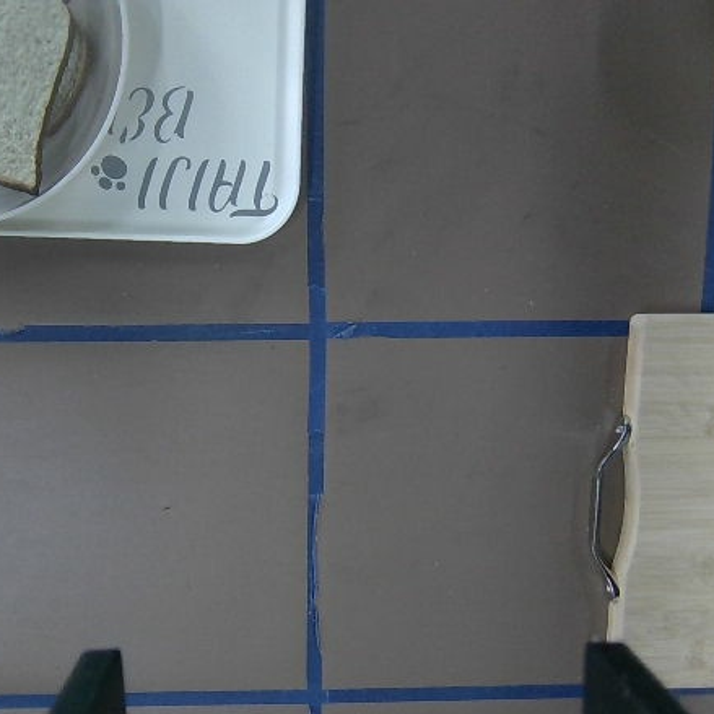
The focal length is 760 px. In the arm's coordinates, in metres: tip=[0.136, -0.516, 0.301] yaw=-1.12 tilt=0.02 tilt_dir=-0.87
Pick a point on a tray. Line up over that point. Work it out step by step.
Tray: pixel (197, 163)
Spot straight below the gripper: (302, 433)
Error right in the image ≈ -0.058 m
Error up in the image ≈ 0.159 m
Image right, in the arm's axes = (cos(yaw), sin(yaw)) = (cos(-1.12), sin(-1.12)) = (0.436, -0.900)
Image up, in the arm's axes = (-sin(yaw), cos(yaw)) = (0.900, 0.436)
Move = error right · image right + error up · image up = -0.058 · (0.436, -0.900) + 0.159 · (0.900, 0.436) = (0.118, 0.122) m
Target = tip + move = (0.136, -0.516) + (0.118, 0.122) = (0.254, -0.394) m
Distance to move = √(0.118² + 0.122²) = 0.170 m
Lined up already (within 0.02 m)? 0.170 ≥ 0.02, so no
